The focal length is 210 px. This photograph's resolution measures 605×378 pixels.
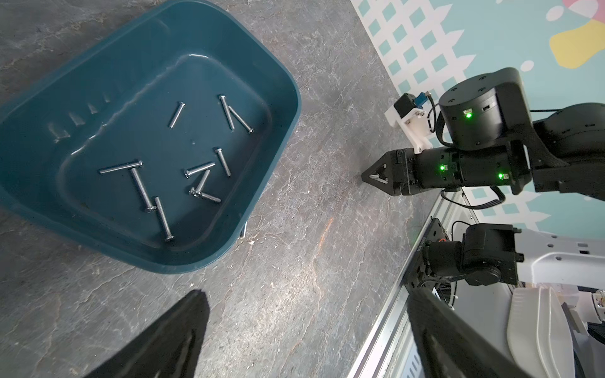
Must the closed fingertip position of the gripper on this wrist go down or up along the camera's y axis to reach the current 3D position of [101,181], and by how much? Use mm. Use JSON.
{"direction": "up", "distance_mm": 52}

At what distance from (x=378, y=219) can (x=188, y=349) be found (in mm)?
363

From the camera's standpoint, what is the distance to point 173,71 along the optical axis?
24.8 centimetres

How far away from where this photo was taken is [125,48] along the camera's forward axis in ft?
0.594

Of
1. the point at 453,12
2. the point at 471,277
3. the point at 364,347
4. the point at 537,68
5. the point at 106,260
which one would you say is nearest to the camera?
the point at 106,260

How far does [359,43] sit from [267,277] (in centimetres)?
53.0

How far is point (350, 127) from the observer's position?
0.417 metres

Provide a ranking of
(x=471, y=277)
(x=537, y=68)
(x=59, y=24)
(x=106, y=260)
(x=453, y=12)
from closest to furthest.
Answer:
(x=106, y=260) → (x=59, y=24) → (x=471, y=277) → (x=537, y=68) → (x=453, y=12)

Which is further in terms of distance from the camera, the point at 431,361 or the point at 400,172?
the point at 400,172

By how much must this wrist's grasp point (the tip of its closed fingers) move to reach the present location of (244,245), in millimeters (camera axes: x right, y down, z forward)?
(-71, 19, 156)

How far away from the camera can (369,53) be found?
0.534 m

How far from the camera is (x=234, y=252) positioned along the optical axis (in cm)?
24.3

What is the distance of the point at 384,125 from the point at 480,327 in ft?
1.653

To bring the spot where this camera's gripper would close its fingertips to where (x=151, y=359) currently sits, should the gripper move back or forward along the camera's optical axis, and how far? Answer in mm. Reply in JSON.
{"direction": "back", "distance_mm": 31}

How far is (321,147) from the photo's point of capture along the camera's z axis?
360 millimetres

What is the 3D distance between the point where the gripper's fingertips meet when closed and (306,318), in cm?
20.9

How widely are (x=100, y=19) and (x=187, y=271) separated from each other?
267 mm

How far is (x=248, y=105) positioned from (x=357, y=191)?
0.227 meters

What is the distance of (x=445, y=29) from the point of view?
1.663 feet

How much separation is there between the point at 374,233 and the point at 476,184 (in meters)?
0.170

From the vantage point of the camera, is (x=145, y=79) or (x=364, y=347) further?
(x=364, y=347)

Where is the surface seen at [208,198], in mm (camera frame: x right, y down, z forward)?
(-107, 16, 234)

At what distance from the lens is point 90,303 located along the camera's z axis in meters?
0.172

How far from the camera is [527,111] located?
20.3cm

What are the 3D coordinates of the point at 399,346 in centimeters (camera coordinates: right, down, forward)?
(15.6, 25.1, 34.6)

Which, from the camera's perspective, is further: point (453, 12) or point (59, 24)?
point (453, 12)

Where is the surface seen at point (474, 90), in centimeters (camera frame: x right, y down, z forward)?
(18.0, -9.3, 22.4)
